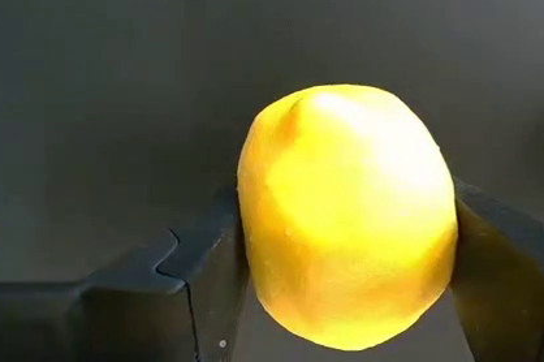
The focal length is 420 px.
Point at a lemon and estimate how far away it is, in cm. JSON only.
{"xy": [345, 185], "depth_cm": 7.5}
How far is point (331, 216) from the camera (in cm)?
7.5
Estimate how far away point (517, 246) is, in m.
0.068
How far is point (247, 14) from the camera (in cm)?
12.5
